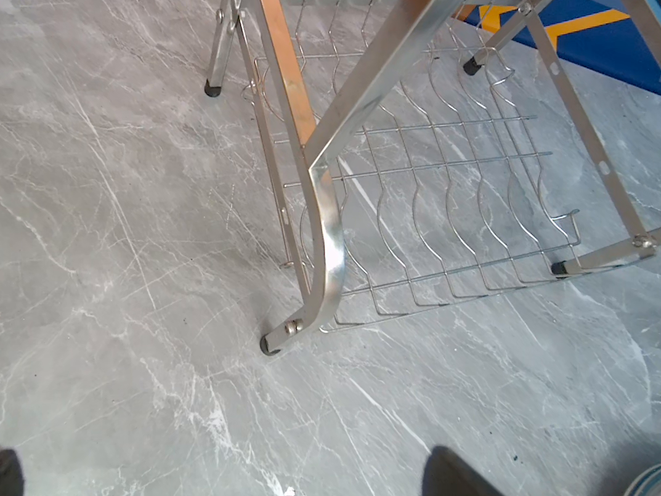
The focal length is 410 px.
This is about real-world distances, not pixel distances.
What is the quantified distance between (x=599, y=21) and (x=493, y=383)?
0.452 meters

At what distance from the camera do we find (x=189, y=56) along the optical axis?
0.379m

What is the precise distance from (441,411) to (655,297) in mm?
288

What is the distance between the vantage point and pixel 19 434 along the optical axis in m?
0.235

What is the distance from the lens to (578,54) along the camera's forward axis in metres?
0.631

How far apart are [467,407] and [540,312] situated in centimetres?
12.5

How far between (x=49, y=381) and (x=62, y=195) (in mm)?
134

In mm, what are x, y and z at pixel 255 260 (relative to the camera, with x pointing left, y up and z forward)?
(65, -10, 344)

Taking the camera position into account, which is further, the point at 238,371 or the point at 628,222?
the point at 628,222

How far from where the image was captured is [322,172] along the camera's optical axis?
210 millimetres

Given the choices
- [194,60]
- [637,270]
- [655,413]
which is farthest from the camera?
[637,270]

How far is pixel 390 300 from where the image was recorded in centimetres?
38.7

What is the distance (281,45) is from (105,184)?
0.184m

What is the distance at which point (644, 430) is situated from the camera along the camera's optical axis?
457 millimetres

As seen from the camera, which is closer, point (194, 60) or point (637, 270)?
point (194, 60)

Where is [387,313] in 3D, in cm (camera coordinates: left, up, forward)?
(-4.3, -5.2, 38.1)

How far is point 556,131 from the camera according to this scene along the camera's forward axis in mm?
555

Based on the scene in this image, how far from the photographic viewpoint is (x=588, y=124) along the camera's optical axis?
0.430m

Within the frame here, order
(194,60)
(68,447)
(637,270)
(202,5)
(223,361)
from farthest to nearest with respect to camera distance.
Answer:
(637,270)
(202,5)
(194,60)
(223,361)
(68,447)

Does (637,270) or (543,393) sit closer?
(543,393)

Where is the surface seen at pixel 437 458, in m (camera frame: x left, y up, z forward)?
(-0.022, -0.044, 0.104)

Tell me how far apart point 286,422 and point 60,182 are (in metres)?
0.250

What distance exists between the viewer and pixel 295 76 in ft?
0.735
